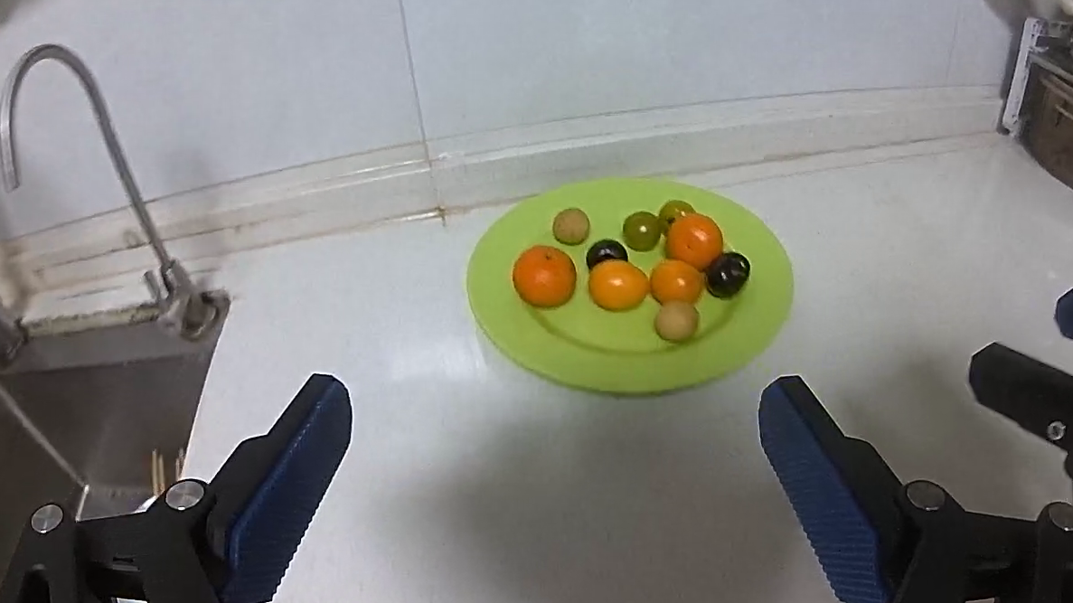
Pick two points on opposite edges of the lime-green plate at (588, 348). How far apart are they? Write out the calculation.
True span ≈ 21.3 cm
Edge pixels: (467, 286), (792, 286)
Apparent span = 792 − 467 = 325 px
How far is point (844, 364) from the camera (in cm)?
30.2
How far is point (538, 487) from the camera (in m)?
0.256
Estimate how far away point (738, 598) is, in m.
0.197
